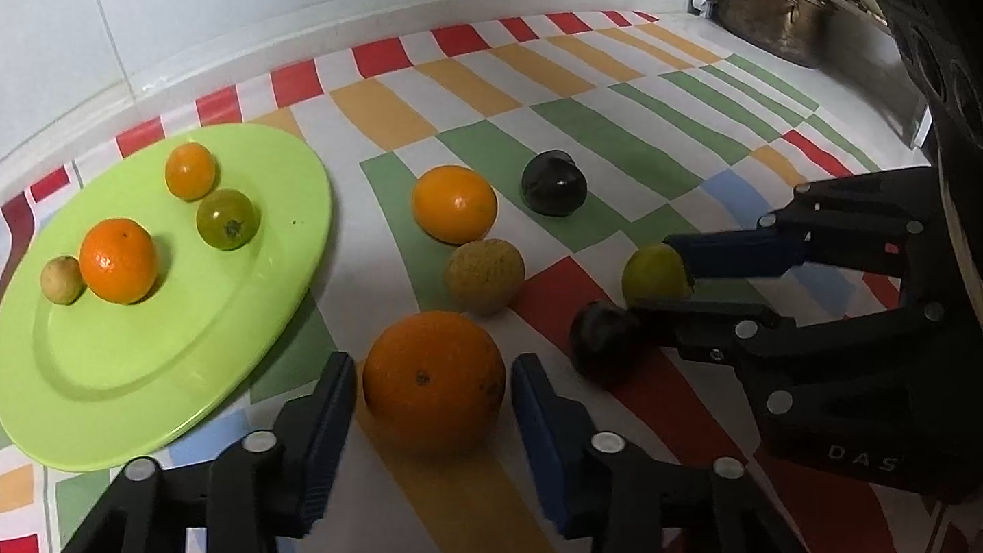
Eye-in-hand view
For the longest reach from an image edge to the large orange at x=120, y=265, should the arm enter from the left or right edge?
Right
Panning a tight window horizontally from the beige fruit at x=485, y=271 toward the large orange at x=120, y=265: is that a pan to the left or right?
Left
Is the lime-green plate at x=96, y=383's pixel x-coordinate less than half the image width?
Yes
Which side of centre would the lime-green plate at x=96, y=383 appear on in a copy of this photo wrongly mirrored left-to-right once, right or left?
Right
